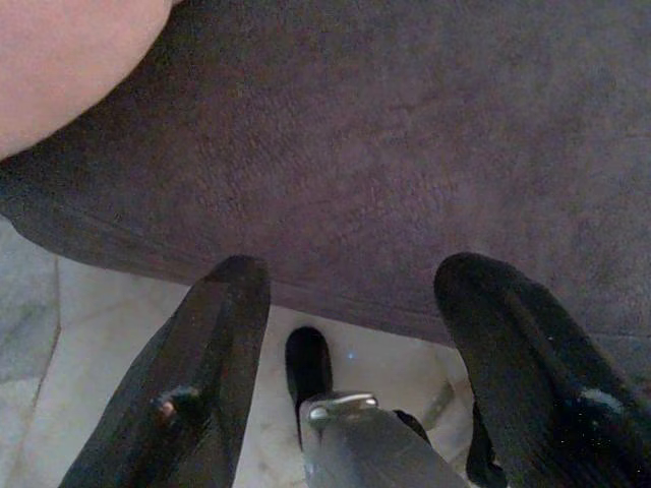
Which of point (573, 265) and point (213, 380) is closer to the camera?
point (213, 380)

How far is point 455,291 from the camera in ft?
0.31

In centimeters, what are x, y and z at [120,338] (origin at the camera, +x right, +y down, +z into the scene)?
(-32.8, 14.9, 65.2)

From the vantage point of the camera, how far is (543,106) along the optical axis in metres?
0.24

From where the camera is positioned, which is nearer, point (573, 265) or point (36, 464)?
point (573, 265)

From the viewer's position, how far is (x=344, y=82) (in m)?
0.23

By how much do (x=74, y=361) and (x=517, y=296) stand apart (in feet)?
2.41

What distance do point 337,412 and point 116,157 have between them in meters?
0.26

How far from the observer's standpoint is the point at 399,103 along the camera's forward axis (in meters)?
0.23

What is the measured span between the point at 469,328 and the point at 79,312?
0.71 metres

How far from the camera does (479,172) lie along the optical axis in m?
0.24

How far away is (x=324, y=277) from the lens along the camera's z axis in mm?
264

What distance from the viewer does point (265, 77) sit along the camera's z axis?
0.773 feet

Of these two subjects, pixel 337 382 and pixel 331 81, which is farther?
pixel 337 382

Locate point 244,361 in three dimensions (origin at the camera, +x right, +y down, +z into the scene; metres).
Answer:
(-0.015, 0.022, 0.076)

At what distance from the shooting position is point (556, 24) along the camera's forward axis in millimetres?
239

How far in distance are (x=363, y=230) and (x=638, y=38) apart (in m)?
0.20

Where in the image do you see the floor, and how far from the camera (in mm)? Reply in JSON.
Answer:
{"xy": [101, 336], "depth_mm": 651}
